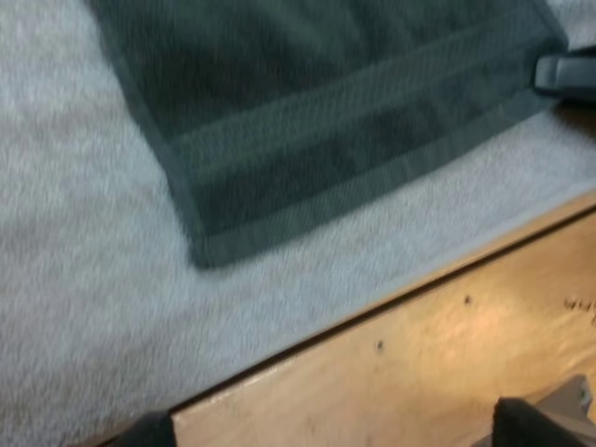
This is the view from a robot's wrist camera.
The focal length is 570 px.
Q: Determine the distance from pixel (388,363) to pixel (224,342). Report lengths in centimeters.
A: 10.5
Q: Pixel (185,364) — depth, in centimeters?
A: 31.5
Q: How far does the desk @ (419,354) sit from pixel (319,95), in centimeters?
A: 17.5
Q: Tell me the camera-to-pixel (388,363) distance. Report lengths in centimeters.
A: 35.7
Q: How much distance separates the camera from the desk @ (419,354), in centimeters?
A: 36.5
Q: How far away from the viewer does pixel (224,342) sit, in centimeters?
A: 32.3
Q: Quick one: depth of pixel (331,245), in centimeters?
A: 34.9
